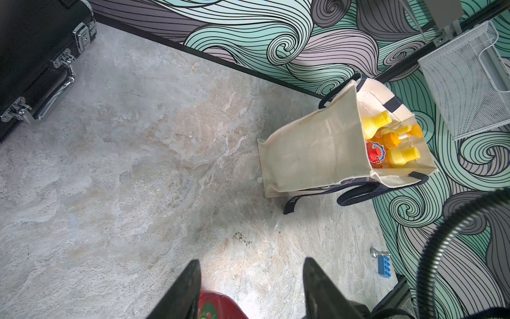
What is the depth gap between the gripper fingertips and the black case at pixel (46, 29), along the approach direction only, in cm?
That'd be 23.9 cm.

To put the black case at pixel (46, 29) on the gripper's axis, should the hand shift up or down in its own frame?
For pointing at the black case at pixel (46, 29), the required vertical shift in the gripper's own frame is up.

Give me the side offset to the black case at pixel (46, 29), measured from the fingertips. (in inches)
For the black case at pixel (46, 29): 11.2 in to the left.

